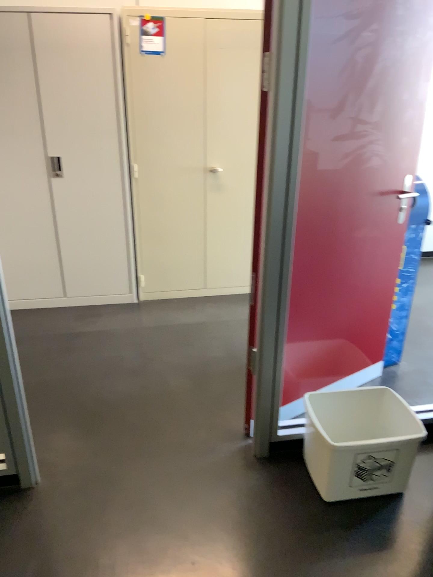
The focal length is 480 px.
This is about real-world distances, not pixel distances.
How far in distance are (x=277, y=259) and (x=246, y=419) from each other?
83cm

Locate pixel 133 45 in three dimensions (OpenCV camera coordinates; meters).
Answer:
(-0.50, -1.43, 2.91)

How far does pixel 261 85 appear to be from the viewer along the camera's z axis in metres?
1.58

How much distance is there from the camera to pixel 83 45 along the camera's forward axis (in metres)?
2.85

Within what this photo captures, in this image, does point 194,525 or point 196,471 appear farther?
point 196,471

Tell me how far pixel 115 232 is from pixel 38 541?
6.70 feet

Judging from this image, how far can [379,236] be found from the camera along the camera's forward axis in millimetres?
2359

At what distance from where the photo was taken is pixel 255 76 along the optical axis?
3146 millimetres

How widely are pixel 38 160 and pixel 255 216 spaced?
1888 mm

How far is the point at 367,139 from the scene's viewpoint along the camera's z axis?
2061mm

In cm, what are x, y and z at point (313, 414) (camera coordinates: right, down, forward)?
(43, 58, 209)

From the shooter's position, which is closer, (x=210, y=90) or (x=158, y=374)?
(x=158, y=374)

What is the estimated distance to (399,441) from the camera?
1.83m

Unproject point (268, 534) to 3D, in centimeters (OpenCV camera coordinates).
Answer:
(19, 92, 177)

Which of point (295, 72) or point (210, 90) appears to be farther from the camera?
point (210, 90)

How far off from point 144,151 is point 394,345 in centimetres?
198

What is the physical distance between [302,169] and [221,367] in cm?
132

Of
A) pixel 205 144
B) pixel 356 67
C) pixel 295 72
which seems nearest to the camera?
pixel 295 72

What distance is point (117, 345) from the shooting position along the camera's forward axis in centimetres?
298

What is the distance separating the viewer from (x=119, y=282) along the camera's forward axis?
3.49 meters

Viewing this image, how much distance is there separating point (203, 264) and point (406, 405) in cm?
184

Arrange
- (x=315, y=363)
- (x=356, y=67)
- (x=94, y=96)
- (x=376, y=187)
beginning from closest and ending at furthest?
1. (x=356, y=67)
2. (x=376, y=187)
3. (x=315, y=363)
4. (x=94, y=96)

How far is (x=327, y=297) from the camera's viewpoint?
2271 mm
